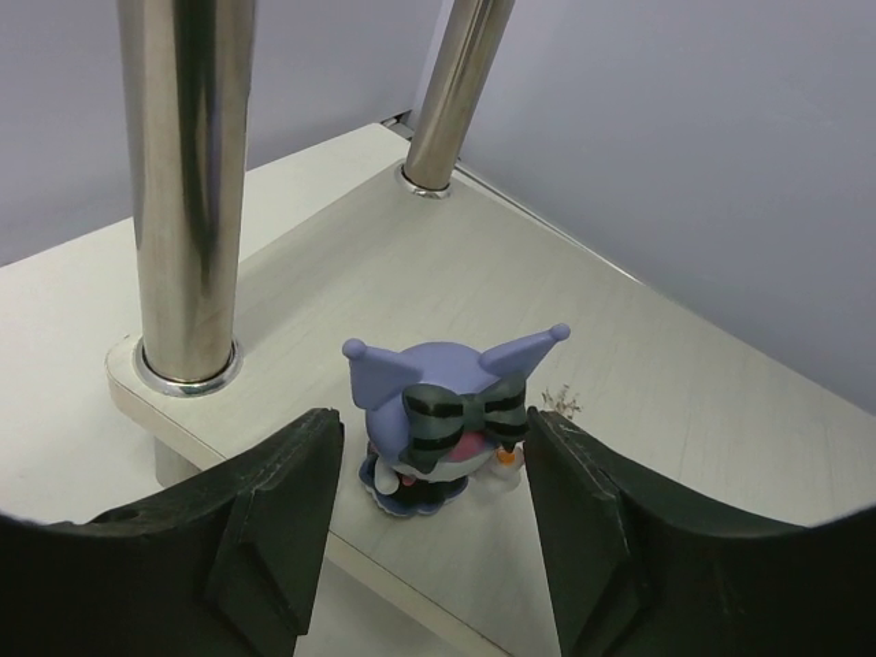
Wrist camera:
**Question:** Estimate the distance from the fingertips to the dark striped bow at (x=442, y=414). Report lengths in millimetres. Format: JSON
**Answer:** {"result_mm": 34}

